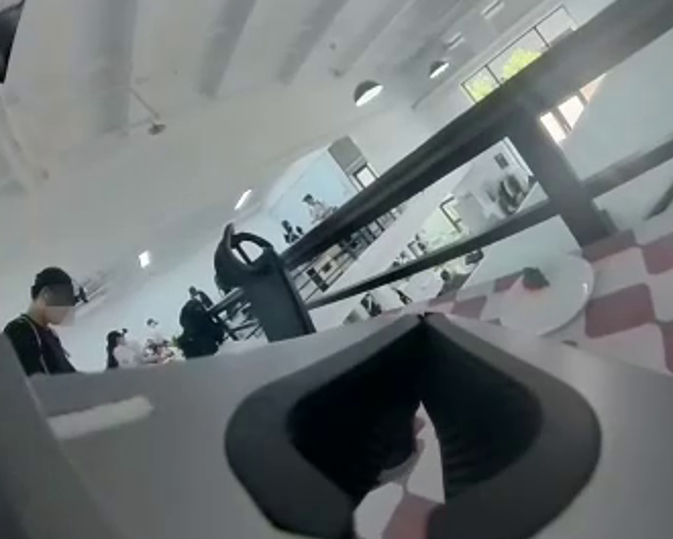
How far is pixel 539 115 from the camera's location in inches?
15.50

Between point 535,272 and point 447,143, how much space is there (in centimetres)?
29.3

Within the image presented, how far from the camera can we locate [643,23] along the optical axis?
195mm

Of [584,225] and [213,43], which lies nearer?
[584,225]

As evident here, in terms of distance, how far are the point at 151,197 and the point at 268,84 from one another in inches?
108.26

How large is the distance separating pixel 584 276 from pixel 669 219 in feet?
0.51

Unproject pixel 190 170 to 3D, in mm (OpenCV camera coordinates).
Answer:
(-2300, -1381, 4613)

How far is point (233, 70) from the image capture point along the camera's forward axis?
422.8cm

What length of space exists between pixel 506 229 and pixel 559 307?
0.25 metres

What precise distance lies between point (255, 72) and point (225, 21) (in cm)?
131.8

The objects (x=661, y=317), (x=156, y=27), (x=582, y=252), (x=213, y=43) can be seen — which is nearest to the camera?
(x=661, y=317)

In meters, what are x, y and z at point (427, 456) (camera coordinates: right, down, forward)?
(0.100, 0.243, 0.379)

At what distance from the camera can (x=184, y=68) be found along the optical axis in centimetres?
373.9

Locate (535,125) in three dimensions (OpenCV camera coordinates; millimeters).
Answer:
(333, -232, 407)

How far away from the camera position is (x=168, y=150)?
449.5 centimetres

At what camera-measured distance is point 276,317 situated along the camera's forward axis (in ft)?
3.48

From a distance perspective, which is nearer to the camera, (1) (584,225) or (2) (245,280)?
(1) (584,225)

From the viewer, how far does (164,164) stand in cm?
447.4

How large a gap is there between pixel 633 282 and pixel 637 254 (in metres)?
0.06

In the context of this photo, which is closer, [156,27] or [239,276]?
[239,276]

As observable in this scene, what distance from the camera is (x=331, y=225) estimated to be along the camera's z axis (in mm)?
916

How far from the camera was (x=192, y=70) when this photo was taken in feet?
12.74

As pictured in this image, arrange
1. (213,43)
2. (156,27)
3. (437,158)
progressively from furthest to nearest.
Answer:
(213,43)
(156,27)
(437,158)
